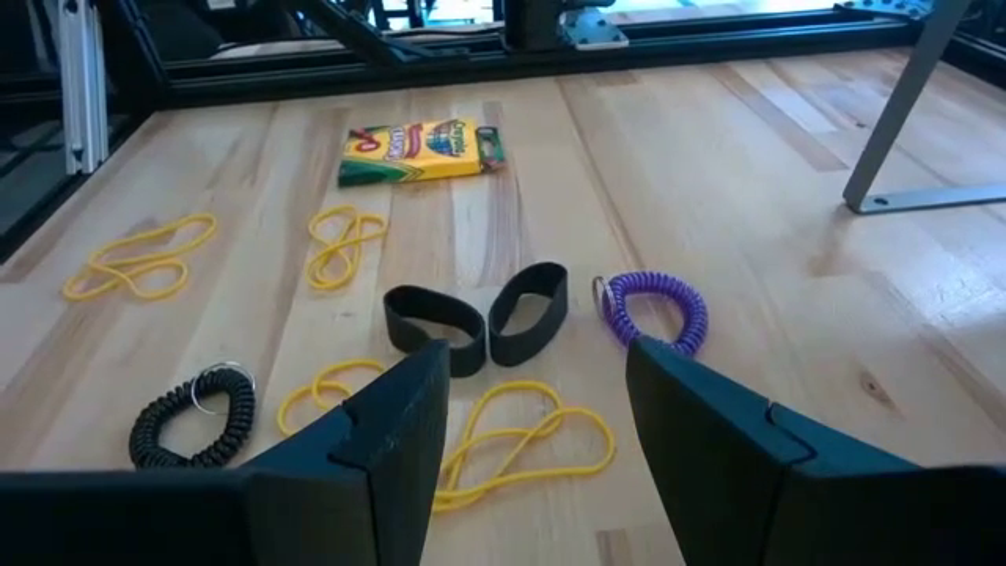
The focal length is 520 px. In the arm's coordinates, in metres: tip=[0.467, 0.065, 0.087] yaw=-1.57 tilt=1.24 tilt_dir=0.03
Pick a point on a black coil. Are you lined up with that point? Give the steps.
Black coil: at (187, 417)
Where the gripper would land, going straight down: (562, 557)
Gap right in the image: about -0.154 m
Gap up in the image: about 0.058 m
Image right, in the arm's axes = (cos(yaw), sin(yaw)) = (cos(-1.57), sin(-1.57)) = (0.001, -1.000)
Image up, in the arm's axes = (-sin(yaw), cos(yaw)) = (1.000, 0.001)
Move = gap right * image right + gap up * image up = -0.154 * (0.001, -1.000) + 0.058 * (1.000, 0.001) = (0.058, 0.154) m
Goal = tip + move = (0.467, 0.065) + (0.058, 0.154) = (0.525, 0.219) m
Distance to move = sqrt(0.058^2 + 0.154^2) = 0.165 m
Lined up (within 0.02 m)? 0.165 >= 0.02, so no
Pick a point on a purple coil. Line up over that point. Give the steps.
Purple coil: at (653, 307)
Where the gripper would land, going straight down: (562, 557)
Gap right in the image: about 0.055 m
Gap up in the image: about 0.113 m
Image right, in the arm's axes = (cos(yaw), sin(yaw)) = (cos(-1.57), sin(-1.57)) = (0.001, -1.000)
Image up, in the arm's axes = (-sin(yaw), cos(yaw)) = (1.000, 0.001)
Move = gap right * image right + gap up * image up = 0.055 * (0.001, -1.000) + 0.113 * (1.000, 0.001) = (0.113, -0.055) m
Goal = tip + move = (0.467, 0.065) + (0.113, -0.055) = (0.580, 0.010) m
Distance to move = sqrt(0.113^2 + (-0.055)^2) = 0.126 m
Lined up to begin with (within 0.02 m)? 0.126 >= 0.02, so no
